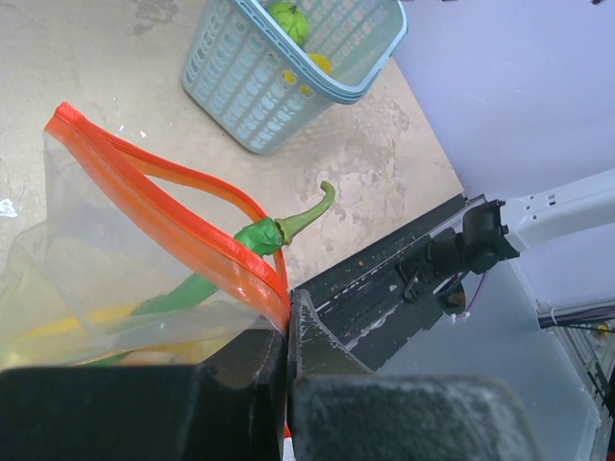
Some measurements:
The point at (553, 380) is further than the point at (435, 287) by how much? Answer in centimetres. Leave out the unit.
13.7

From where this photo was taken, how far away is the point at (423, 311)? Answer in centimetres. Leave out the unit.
58.2

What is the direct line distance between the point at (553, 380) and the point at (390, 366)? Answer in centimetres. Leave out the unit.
47.9

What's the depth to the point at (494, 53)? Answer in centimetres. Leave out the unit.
73.6

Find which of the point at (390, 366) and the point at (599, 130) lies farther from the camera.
point at (599, 130)

